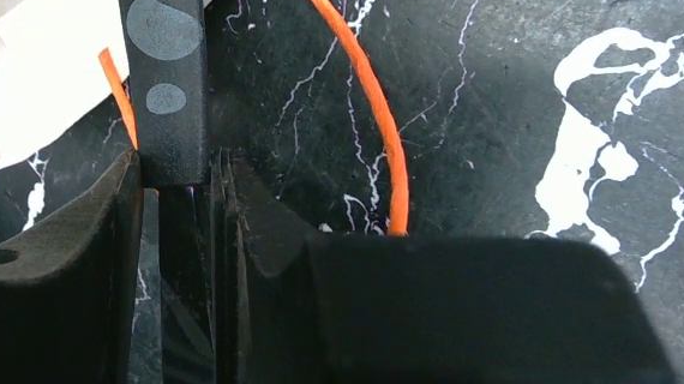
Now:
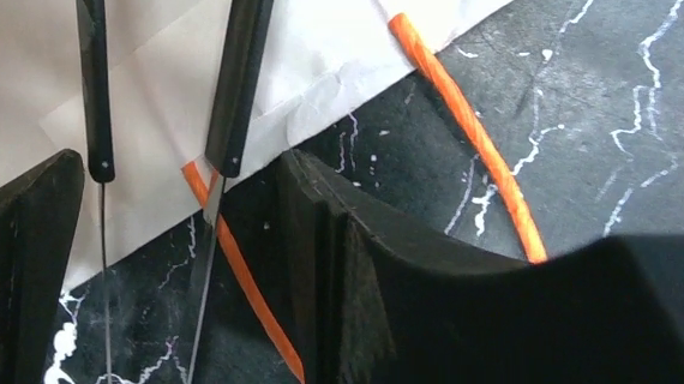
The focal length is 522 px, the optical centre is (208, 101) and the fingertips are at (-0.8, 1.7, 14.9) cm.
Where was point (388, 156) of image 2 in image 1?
out of view
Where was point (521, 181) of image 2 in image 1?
[387, 1]
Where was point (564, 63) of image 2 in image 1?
out of view
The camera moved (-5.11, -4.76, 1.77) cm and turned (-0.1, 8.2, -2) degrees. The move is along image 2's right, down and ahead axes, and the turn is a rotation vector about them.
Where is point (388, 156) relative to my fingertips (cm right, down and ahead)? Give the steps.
In image 1: out of view, so can't triangulate
Depth ≈ 14.5 cm
Right of the camera = (x - centre x) * depth / focal length = (388 - 208) * 14.5 / 522 = 5.0 cm
Down from the camera = (y - centre y) * depth / focal length = (156 - 101) * 14.5 / 522 = 1.5 cm
Offset = (right, down, depth) - fingertips = (5.0, 1.5, 14.5) - (-0.8, 1.7, 14.9) = (5.8, -0.2, -0.4) cm
Between the fingers? no
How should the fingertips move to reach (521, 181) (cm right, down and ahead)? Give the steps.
In image 1: (387, 1)
Lens distortion: small
With the camera's turn undone = (387, 1) rotated by (0.1, -8.2, 2) degrees = (310, 9)
Disparity in x = 310 - 521 = -211 px
Pixels from centre = 310 - 208 = 102 px
Depth = (focal length * move right - pixels from centre * move ahead) / disparity = (522 * (-5.11) - 102 * 1.77) / (-211) = (-2667.42 - 180.54) / (-211) = -2847.96 / (-211) = 13.5 cm
Right of the camera = (x - centre x) * depth / focal length = (521 - 208) * 13.5 / 522 = 8.1 cm
Down from the camera = (y - centre y) * depth / focal length = (181 - 101) * 13.5 / 522 = 2.1 cm
Offset = (right, down, depth) - fingertips = (8.1, 2.1, 13.5) - (-0.8, 1.7, 14.9) = (8.9, 0.4, -1.4) cm
Between the fingers? no
